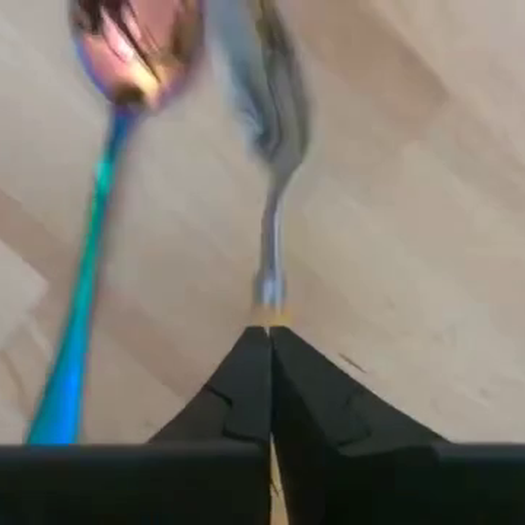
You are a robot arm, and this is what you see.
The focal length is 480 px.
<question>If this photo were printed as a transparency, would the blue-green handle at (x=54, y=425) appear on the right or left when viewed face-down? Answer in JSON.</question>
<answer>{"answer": "right"}</answer>
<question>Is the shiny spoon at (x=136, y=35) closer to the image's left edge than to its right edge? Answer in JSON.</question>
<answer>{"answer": "yes"}</answer>
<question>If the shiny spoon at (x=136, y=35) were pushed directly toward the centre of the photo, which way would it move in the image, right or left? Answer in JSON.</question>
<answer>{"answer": "right"}</answer>
